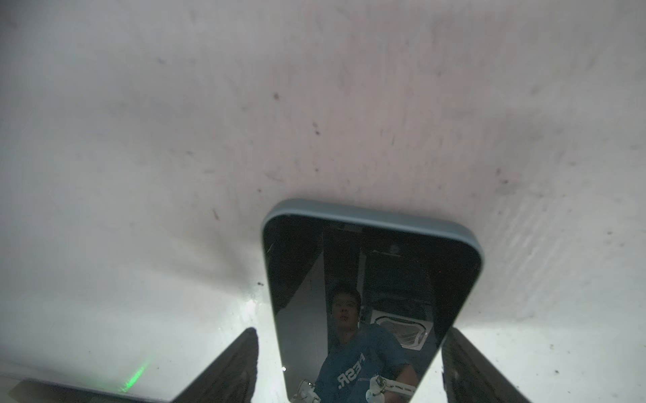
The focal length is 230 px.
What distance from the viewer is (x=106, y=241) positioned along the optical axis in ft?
0.310

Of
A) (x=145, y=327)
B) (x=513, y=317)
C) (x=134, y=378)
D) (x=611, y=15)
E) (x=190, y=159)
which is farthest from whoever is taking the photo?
(x=134, y=378)

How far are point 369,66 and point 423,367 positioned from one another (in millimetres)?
125

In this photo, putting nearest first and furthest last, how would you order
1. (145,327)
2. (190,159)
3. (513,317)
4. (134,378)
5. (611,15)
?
1. (611,15)
2. (190,159)
3. (513,317)
4. (145,327)
5. (134,378)

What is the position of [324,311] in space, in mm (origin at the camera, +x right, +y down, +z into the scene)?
(-8, 40, 98)

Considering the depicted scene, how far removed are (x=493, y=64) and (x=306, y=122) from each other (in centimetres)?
4.5

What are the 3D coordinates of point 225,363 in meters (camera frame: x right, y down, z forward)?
(-0.037, 0.044, 0.070)

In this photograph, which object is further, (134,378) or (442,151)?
(134,378)

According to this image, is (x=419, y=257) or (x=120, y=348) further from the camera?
(x=120, y=348)

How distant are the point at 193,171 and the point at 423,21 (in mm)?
75

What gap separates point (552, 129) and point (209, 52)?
8.7cm

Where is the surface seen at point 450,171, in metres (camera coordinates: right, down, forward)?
(0.030, -0.011, 0.064)

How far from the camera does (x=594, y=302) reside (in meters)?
0.083

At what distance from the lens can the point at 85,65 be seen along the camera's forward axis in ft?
0.198

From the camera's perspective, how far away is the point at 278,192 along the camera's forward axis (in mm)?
74

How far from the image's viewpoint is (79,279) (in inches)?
4.35

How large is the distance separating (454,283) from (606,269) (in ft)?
0.161

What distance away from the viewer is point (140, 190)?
7.9 cm

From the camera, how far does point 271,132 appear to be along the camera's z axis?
64 millimetres

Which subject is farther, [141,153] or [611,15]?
[141,153]

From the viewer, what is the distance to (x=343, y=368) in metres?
0.116

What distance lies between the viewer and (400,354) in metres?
0.107

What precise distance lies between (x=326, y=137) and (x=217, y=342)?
13.3cm
